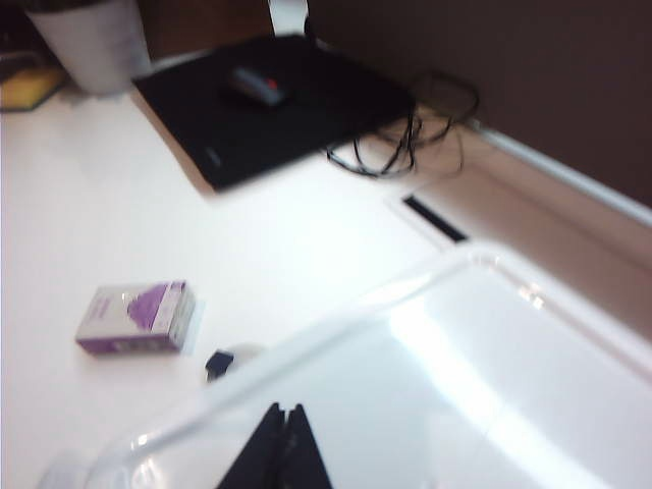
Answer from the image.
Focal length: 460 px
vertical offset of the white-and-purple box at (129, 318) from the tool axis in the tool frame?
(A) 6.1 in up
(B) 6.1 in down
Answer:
B
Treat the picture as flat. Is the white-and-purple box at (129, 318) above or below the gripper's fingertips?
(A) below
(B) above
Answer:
B
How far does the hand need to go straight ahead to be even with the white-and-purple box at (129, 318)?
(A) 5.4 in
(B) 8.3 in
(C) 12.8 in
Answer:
B
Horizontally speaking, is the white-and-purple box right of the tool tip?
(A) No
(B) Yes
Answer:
A
